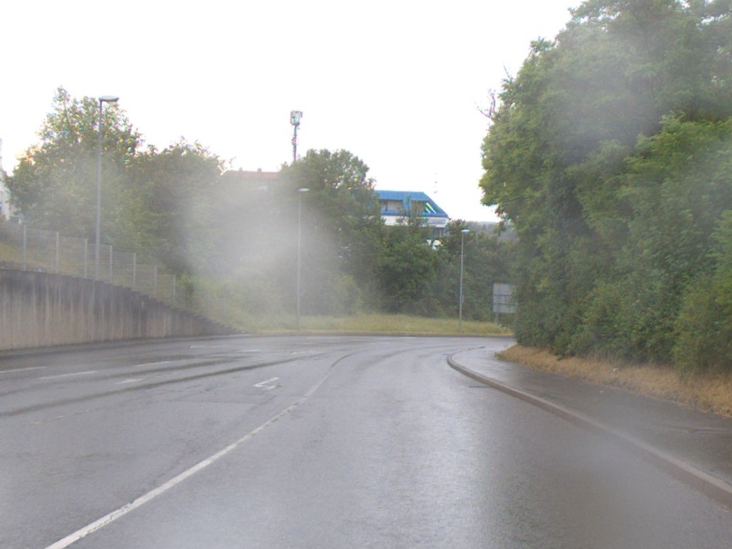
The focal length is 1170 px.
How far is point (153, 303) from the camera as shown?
151 feet

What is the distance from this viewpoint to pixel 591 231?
35414mm

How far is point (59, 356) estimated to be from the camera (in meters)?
34.1

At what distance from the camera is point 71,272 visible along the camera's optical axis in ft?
125

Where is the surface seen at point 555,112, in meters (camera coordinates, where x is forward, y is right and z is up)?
(33.41, 5.44, 4.43)

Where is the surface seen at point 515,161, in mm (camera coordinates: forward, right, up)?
(36801, 4717, 3397)

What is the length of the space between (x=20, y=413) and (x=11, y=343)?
16.6 metres

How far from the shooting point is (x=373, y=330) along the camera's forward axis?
3016 inches

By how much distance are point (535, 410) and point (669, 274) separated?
558 cm

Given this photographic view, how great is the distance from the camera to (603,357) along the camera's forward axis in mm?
30012

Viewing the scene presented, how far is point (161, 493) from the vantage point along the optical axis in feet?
32.7

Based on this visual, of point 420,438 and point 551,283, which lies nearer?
point 420,438

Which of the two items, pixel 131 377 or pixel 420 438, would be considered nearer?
pixel 420 438

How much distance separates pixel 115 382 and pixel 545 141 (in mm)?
17564

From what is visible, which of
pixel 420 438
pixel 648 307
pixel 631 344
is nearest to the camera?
pixel 420 438

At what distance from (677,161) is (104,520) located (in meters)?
18.0

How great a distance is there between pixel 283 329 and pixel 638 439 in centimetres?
5323

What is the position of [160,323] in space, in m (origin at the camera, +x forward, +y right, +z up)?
(46.97, -8.07, -1.85)

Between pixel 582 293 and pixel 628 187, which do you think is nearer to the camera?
pixel 628 187

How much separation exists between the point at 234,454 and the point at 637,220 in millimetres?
16946

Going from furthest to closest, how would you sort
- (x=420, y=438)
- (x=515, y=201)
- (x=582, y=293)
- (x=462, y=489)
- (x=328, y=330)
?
1. (x=328, y=330)
2. (x=515, y=201)
3. (x=582, y=293)
4. (x=420, y=438)
5. (x=462, y=489)

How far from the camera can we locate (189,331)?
50.8m

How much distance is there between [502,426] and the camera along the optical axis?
1640 cm
